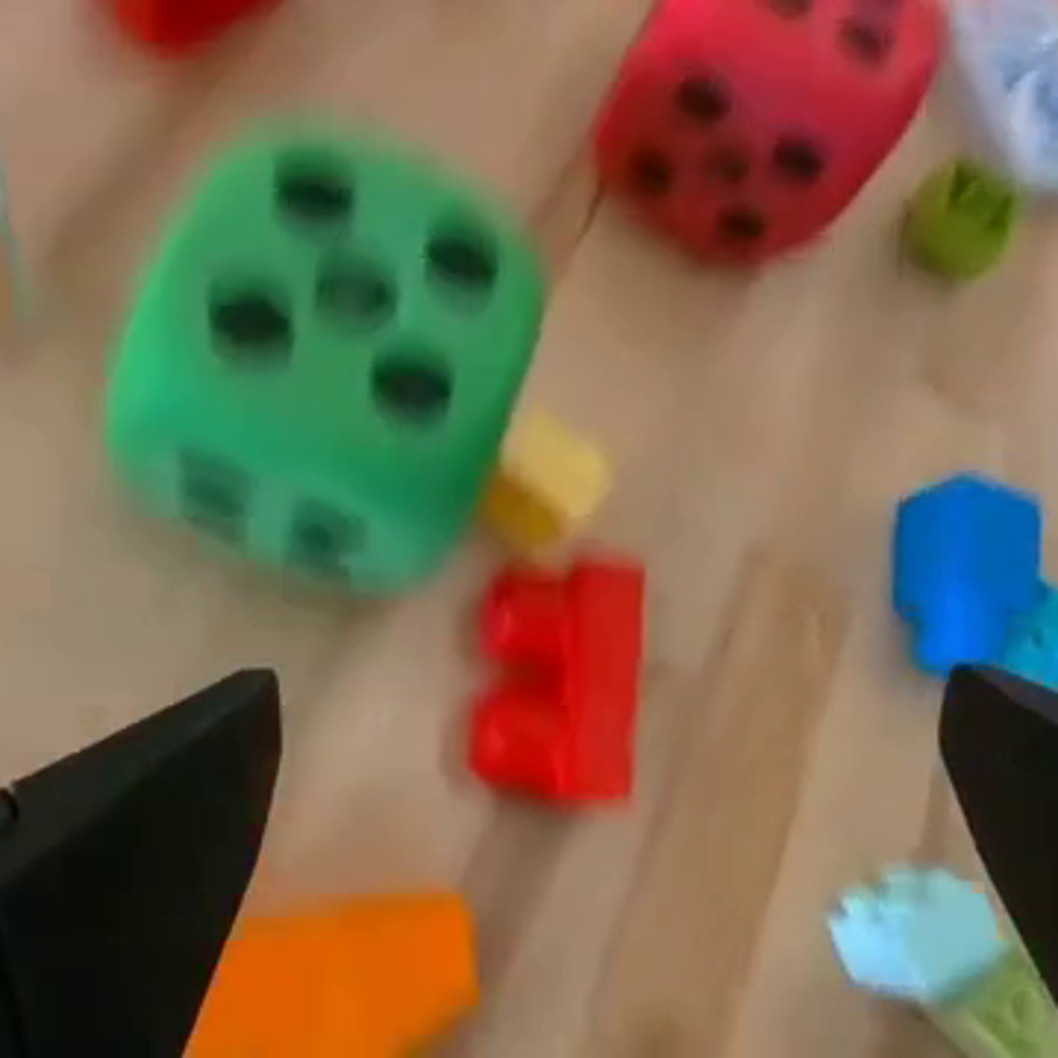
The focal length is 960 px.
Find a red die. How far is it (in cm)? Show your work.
Position in the image: (771, 89)
Edges: (598, 130), (903, 130)
Size in pixels = 903 - 598 = 305 px
True size ~ 9.0 cm
Depth = focal length * true size / size in pixels = 960 * 9.0 / 305 = 28.3 cm
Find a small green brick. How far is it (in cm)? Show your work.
Position in the image: (959, 221)
Edges: (936, 272), (986, 172)
Size in pixels = sqrt((986 - 936)**2 + (272 - 172)**2) = 112 px
True size ~ 4.0 cm
Depth = focal length * true size / size in pixels = 960 * 4.0 / 112 = 34.3 cm
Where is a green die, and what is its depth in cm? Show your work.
Position in the image: (333, 327)
Edges: (141, 290), (506, 419)
Size in pixels = sqrt((506 - 141)**2 + (419 - 290)**2) = 387 px
True size ~ 7.5 cm
Depth = focal length * true size / size in pixels = 960 * 7.5 / 387 = 18.6 cm
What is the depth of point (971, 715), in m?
0.102
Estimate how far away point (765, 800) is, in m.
0.279
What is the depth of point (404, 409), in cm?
18.9
